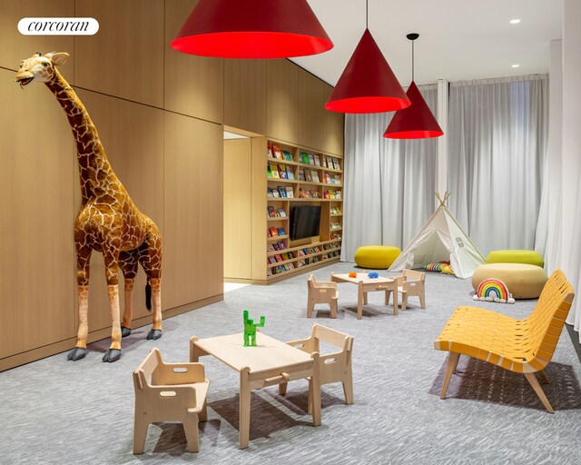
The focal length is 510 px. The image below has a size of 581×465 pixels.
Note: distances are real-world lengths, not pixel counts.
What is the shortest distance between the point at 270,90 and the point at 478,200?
4.65 m

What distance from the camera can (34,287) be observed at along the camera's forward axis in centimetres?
379

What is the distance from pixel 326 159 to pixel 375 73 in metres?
6.39

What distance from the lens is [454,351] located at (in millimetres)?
2994

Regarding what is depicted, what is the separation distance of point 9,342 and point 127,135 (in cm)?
204

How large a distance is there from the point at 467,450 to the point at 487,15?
5720 millimetres

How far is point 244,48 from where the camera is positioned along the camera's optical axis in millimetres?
2414

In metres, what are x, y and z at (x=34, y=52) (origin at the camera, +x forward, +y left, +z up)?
(3.75, 1.90, 1.34)

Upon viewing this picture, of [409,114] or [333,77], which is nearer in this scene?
[409,114]

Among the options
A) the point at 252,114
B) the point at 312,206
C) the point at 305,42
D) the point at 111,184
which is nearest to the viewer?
the point at 305,42

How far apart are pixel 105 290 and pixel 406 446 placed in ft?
9.93

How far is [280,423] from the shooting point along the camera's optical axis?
2709mm

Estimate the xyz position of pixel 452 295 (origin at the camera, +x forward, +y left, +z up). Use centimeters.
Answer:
(668, -214, -83)

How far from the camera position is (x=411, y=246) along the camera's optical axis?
8.84 m

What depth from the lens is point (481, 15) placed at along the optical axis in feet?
20.9

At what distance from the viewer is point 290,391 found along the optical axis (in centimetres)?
318

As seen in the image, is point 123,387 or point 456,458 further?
point 123,387

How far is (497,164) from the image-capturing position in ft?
30.9

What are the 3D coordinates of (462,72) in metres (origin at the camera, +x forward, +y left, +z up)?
(8.99, -3.06, 2.85)

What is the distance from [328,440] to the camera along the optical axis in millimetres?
2514

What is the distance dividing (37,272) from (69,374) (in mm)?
830

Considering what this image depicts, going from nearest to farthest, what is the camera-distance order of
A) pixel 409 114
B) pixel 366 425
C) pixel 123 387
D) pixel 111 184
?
pixel 366 425 → pixel 123 387 → pixel 111 184 → pixel 409 114

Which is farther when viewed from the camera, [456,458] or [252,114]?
[252,114]
